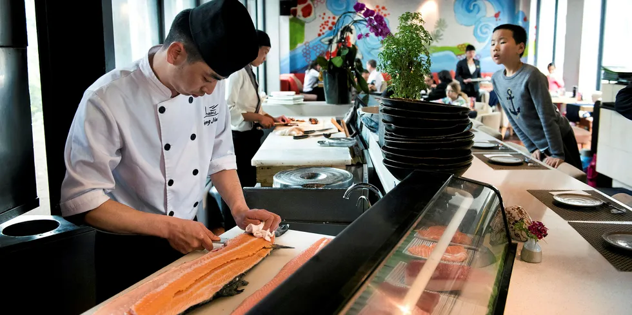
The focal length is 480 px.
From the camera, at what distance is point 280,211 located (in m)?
2.34

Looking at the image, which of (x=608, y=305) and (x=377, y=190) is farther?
(x=377, y=190)

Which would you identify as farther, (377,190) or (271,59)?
(271,59)

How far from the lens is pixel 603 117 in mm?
6477

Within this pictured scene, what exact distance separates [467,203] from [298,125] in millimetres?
3688

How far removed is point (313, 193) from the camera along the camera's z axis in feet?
7.41

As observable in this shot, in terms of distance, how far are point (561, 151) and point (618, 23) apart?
9175 millimetres

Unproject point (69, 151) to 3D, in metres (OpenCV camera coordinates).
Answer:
(-0.81, -0.02, 1.57)

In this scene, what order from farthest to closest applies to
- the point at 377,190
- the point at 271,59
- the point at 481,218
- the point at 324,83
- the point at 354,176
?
1. the point at 271,59
2. the point at 324,83
3. the point at 354,176
4. the point at 377,190
5. the point at 481,218

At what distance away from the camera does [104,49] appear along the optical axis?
2.42 m

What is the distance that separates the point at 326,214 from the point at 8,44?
1488 millimetres

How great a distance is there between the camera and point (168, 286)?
1200 mm

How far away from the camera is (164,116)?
5.62 ft

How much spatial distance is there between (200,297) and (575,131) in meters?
7.10

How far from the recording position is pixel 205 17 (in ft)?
4.84

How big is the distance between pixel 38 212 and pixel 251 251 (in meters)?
1.62

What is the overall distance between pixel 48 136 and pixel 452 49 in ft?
45.2

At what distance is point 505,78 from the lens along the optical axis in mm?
3801

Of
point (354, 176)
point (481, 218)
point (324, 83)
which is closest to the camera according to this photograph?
point (481, 218)

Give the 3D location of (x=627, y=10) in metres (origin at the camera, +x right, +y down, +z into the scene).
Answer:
(6.58, -3.11, 10.15)

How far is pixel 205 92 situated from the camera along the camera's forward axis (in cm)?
160

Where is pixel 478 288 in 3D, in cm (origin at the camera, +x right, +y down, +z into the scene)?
(40, 32, 118)
